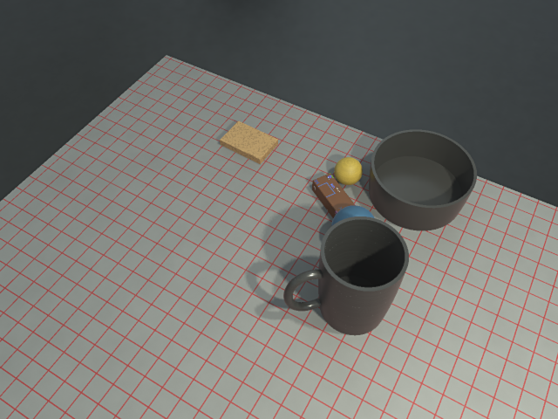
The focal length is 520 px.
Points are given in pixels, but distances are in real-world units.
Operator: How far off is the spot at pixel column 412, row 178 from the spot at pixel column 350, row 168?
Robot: 9 cm
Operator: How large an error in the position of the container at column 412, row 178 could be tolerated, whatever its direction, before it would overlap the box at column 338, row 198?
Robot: 3 cm
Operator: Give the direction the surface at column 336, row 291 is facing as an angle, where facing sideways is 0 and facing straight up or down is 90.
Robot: 1 deg
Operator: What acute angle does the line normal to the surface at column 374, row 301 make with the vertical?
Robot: 89 deg
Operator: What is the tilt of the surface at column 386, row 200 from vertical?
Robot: 3 deg
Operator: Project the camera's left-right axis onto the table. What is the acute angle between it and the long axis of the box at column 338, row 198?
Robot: 62 deg
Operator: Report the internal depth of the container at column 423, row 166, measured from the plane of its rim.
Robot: 5 cm
